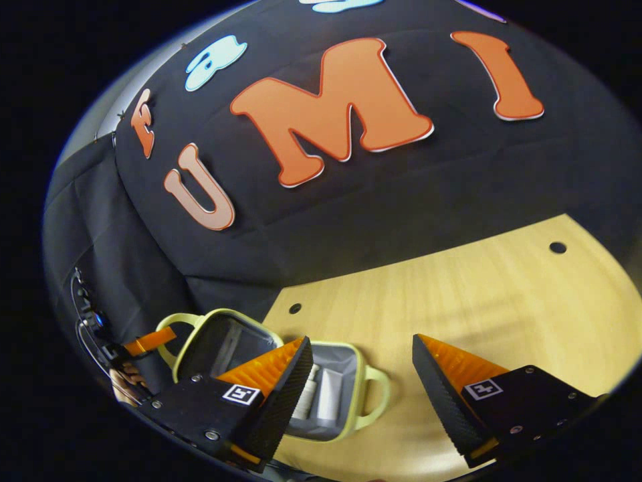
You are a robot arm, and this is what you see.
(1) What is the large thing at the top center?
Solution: An orange letter M.
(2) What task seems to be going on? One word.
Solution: Packing
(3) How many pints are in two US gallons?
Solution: There are 16 pints in two US gallons.
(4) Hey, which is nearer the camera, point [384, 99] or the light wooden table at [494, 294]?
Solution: point [384, 99]
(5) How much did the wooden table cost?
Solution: Can't tell from the photo.
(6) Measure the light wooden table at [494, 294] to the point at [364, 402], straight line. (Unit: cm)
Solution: 40.1
